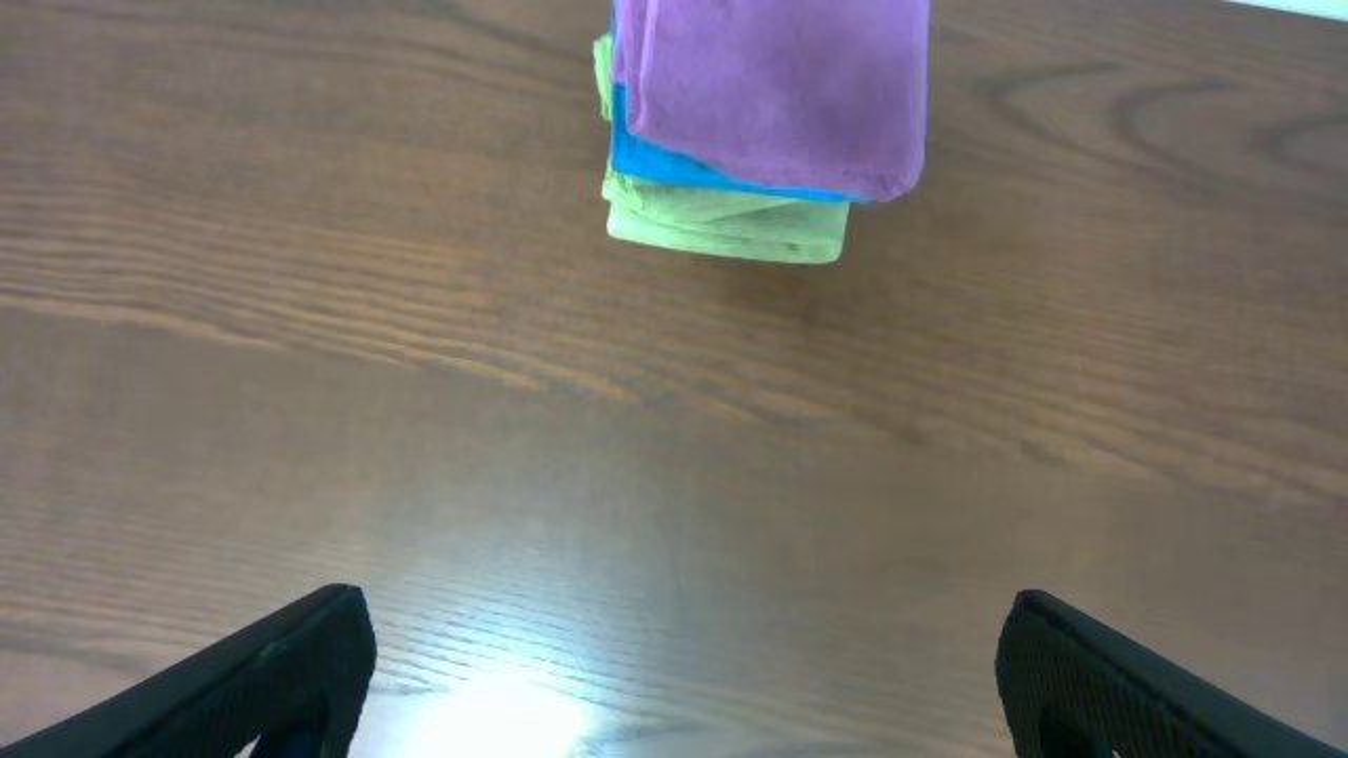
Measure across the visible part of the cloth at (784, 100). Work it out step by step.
Actual span ≈ 14.0 cm
Edges: (635, 100), (925, 100)
Span in the image = 925 - 635 = 290 px
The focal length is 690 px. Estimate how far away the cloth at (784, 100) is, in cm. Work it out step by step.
Distance from the camera = focal length * actual span / span in the image = 690 * 14.0 / 290 = 33.3 cm
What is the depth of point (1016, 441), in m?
0.43
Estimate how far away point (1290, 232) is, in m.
0.46
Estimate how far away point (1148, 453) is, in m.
0.43
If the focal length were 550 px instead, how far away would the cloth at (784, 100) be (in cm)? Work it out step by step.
Distance from the camera = focal length * actual span / span in the image = 550 * 14.0 / 290 = 26.6 cm
